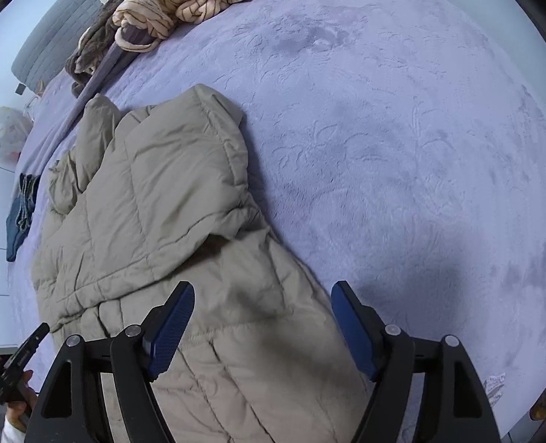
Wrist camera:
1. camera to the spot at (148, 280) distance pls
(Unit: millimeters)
Approximately 169 millimeters.
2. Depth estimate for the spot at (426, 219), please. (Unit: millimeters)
Approximately 150 millimeters.
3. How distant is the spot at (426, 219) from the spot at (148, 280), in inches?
Approximately 9.3 inches.
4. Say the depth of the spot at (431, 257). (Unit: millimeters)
Approximately 144 millimeters.
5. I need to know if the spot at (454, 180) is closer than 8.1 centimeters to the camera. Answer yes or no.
No.
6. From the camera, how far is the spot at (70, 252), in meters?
Approximately 0.215 meters.
